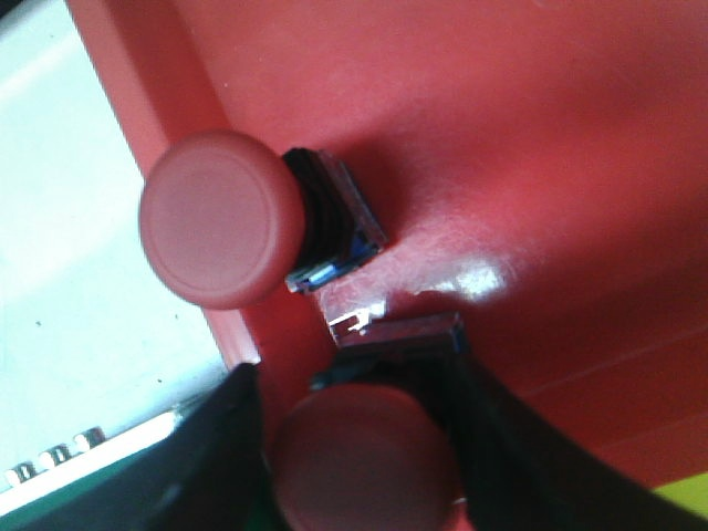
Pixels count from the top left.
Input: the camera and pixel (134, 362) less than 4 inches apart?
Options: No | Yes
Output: No
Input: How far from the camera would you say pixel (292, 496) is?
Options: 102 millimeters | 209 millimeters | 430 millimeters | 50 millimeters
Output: 102 millimeters
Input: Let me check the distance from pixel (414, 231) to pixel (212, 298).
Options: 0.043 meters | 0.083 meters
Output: 0.083 meters
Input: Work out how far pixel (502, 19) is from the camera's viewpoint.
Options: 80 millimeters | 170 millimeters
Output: 170 millimeters
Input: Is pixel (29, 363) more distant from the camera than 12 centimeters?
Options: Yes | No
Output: Yes
